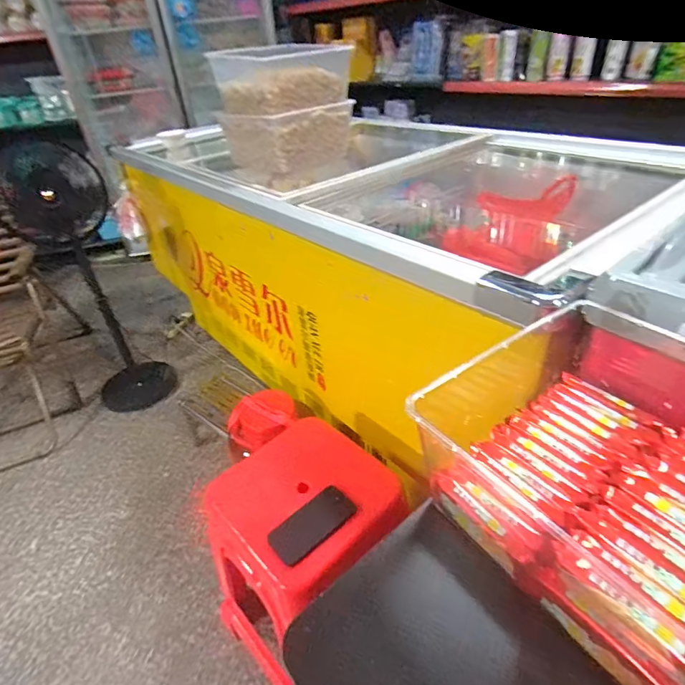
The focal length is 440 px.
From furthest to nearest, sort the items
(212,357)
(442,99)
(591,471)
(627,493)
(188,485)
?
(442,99) > (212,357) > (188,485) > (591,471) > (627,493)

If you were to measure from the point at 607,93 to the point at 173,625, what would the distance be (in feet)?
7.393

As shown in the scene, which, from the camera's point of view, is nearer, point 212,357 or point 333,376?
point 333,376

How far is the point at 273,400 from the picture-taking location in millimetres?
1123

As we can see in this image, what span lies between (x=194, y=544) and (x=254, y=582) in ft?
1.870

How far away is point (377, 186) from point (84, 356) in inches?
61.93

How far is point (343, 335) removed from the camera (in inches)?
40.29

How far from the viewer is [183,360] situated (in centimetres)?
193.8

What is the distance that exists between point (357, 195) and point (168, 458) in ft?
3.543

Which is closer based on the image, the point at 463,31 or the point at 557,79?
the point at 557,79

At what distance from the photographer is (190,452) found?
61.10 inches

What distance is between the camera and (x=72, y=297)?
2457 mm

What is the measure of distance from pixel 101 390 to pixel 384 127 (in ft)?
6.949

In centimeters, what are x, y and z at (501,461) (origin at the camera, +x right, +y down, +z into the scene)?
(16.7, 12.6, 46.0)

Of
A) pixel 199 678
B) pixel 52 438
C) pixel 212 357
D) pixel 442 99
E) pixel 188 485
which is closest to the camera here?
pixel 199 678

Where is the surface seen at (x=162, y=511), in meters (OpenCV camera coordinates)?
(-0.551, 0.518, 1.334)

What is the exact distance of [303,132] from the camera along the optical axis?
1.148m

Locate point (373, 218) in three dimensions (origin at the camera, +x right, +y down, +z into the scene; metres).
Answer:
(0.091, -0.363, 1.281)

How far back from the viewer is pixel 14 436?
1.663m

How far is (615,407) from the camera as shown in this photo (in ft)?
1.668

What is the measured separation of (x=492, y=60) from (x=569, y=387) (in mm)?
1914

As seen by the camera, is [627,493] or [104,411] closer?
[627,493]

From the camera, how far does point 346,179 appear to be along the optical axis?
1134 millimetres
